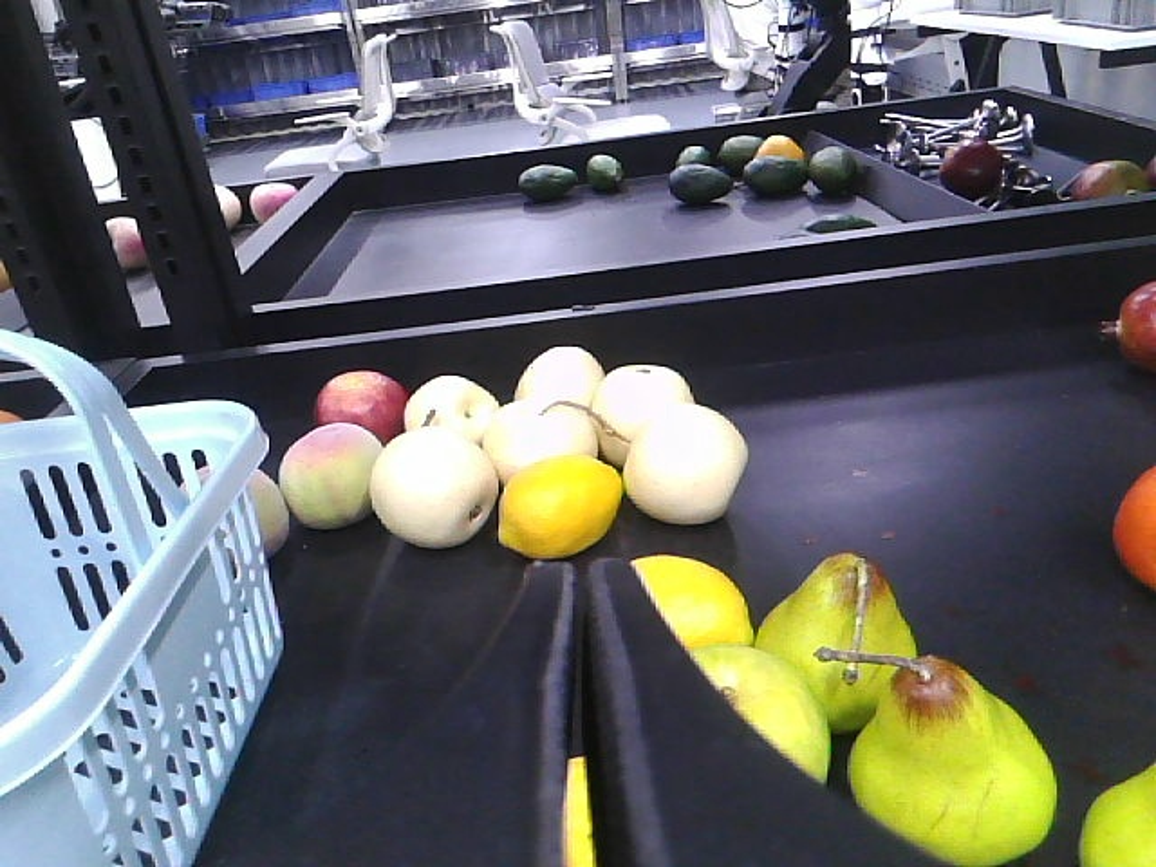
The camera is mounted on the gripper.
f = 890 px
Question: Reply with right or left: which side of the lemon at (560, 501) is the basket at (141, 631) on in the image?
Answer: left

Question: To get to the apple at (430, 479), must the basket at (141, 631) move right or left in the picture?
Answer: right

Question: is the apple at (430, 479) less than 4.4 centimeters across
Answer: no

Question: Looking at the apple at (430, 479), would the basket at (141, 631) have to come closer to the camera or go farther from it to end up there?
Answer: farther

Question: To land on the apple at (430, 479), should the basket at (141, 631) move up or down on screen?
Answer: up

Question: Along the camera's depth axis, is the lemon at (560, 501) closer or farther than the basket at (141, 631)?
Answer: farther

